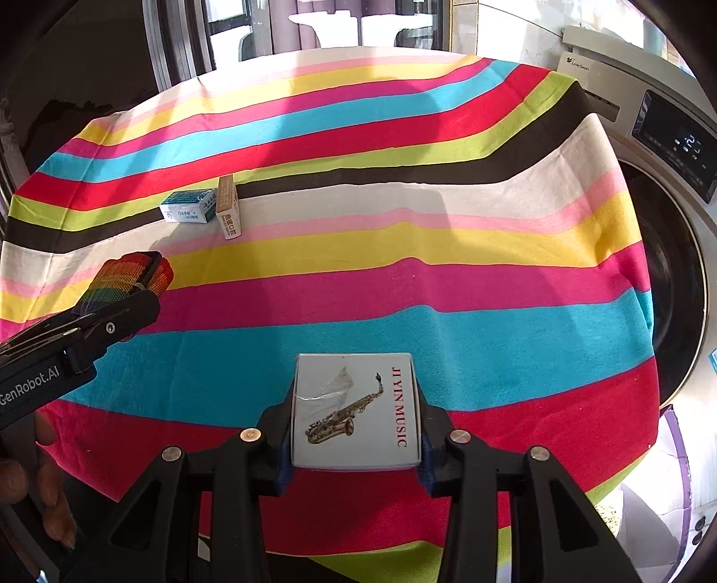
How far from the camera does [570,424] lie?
0.11 meters

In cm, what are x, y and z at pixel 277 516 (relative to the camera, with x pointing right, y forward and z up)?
(-3.4, 10.0, -9.7)

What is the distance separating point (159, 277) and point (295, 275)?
9.3 centimetres

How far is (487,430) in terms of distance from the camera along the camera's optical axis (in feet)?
0.39

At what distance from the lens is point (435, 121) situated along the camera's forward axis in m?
0.31

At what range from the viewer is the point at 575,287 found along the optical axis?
0.17 meters

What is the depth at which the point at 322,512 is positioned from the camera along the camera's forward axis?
0.331 feet

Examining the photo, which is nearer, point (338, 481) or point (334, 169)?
point (338, 481)

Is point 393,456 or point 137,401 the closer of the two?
point 393,456

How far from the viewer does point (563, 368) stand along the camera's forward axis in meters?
0.13

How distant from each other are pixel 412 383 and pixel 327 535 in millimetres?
81

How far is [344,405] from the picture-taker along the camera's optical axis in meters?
0.09

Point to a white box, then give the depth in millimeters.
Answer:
[354, 413], 89 millimeters

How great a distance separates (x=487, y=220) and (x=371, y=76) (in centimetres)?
32.5

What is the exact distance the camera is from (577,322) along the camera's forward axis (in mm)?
153

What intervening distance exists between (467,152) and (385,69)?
8.56 inches

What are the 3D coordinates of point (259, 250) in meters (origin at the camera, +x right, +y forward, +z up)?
(-0.074, 0.210, 0.046)

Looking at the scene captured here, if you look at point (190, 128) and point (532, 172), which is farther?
point (190, 128)
